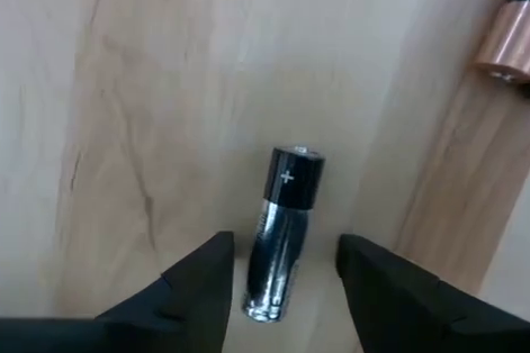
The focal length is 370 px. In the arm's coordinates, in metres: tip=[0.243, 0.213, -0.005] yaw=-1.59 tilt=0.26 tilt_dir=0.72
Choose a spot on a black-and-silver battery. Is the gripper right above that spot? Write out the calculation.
Black-and-silver battery: pixel (281, 233)
Where the gripper would land: (292, 250)
Error right in the image ~ -0.002 m
Error up in the image ~ 0.009 m
Image right, in the arm's axes = (cos(yaw), sin(yaw)) = (cos(-1.59), sin(-1.59)) = (-0.019, -1.000)
Image up, in the arm's axes = (-sin(yaw), cos(yaw)) = (1.000, -0.019)
Move = error right * image right + error up * image up = -0.002 * (-0.019, -1.000) + 0.009 * (1.000, -0.019) = (0.009, 0.002) m
Target = tip + move = (0.243, 0.213) + (0.009, 0.002) = (0.252, 0.215) m
Distance to move = sqrt(0.009**2 + 0.002**2) = 0.009 m
Lined up (within 0.02 m)? 0.009 < 0.02, so yes
